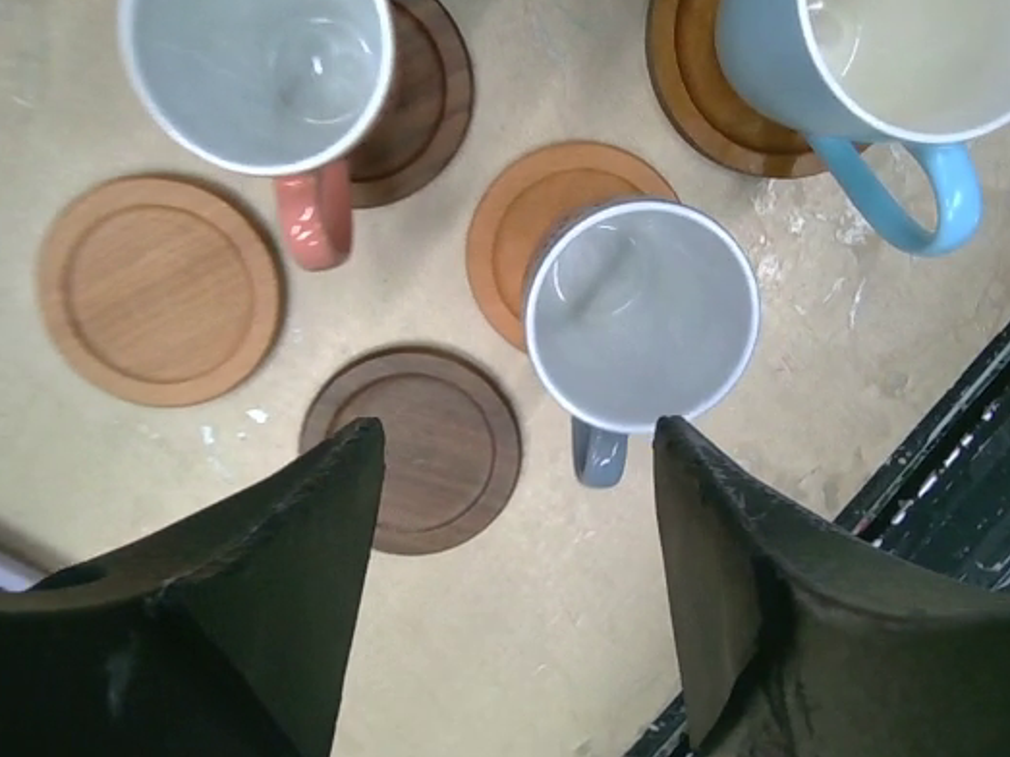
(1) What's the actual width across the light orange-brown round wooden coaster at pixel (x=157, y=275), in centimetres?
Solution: 9.0cm
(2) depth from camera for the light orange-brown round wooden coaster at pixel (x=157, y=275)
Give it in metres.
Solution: 0.284m
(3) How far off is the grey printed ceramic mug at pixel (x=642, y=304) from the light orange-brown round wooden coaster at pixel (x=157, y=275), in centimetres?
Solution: 18.6cm
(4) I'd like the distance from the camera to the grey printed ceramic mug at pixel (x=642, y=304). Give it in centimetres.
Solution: 29.5cm
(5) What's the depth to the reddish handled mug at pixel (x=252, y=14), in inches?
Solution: 9.3in
